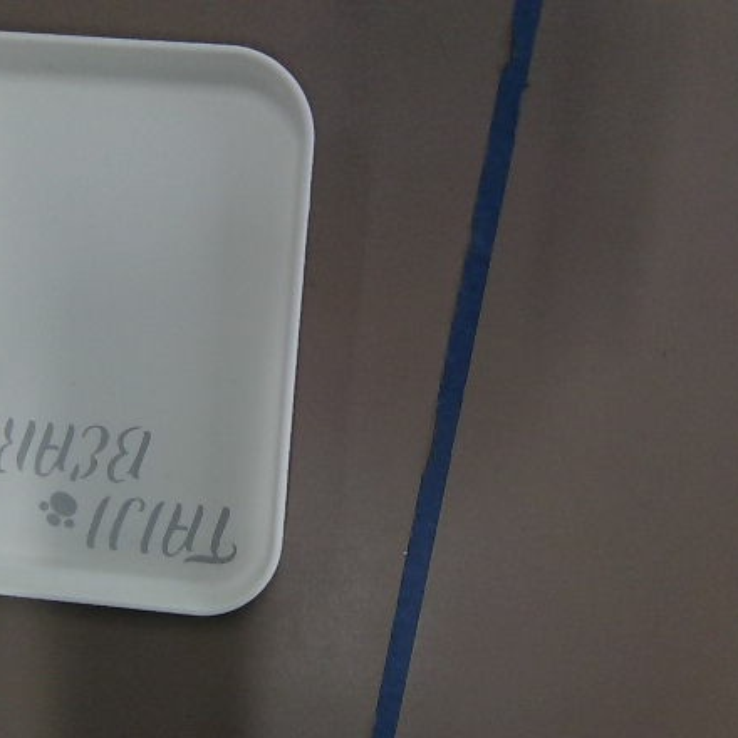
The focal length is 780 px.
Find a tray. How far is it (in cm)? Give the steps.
Position in the image: (37, 235)
Edge pixels: (9, 594), (42, 36)
Span in the image = √((42 − 9)² + (594 − 36)²) = 559 px
Real span ≈ 22.5 cm
Distance = focal length × real span / span in the image = 780 × 22.5 / 559 = 31.4 cm
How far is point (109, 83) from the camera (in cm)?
30.2
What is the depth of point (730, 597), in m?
0.317
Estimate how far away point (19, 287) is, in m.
0.315
